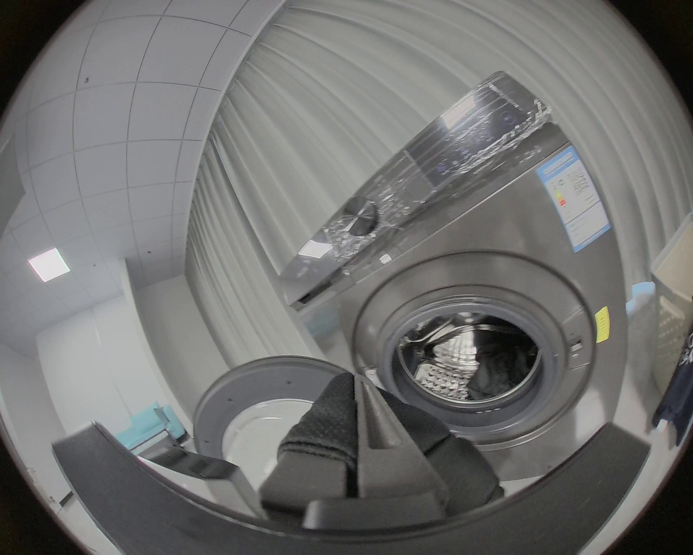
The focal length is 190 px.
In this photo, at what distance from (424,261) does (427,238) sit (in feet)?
0.110

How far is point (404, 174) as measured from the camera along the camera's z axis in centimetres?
22.9

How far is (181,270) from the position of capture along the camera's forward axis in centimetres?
338.7

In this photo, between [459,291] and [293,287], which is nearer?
[459,291]

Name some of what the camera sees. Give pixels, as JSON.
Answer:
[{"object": "dark blue cloth", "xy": [678, 408]}]

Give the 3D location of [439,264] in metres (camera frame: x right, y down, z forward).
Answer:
(0.129, -0.018, 0.247)

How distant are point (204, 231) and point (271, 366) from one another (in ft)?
8.152

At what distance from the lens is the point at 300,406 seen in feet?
1.053

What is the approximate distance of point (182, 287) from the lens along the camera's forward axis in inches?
130.34

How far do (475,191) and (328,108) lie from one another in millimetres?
1005

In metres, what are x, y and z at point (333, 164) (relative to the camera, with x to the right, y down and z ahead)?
(-0.071, -0.558, 0.849)

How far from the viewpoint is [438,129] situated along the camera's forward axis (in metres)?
0.187

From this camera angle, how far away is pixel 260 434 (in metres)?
0.274

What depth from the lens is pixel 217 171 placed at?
1503 millimetres

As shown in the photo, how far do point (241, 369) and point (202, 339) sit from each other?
400.0 cm

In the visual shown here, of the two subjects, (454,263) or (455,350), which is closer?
(454,263)

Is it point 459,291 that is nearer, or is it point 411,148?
point 411,148

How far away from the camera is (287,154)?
97.4cm
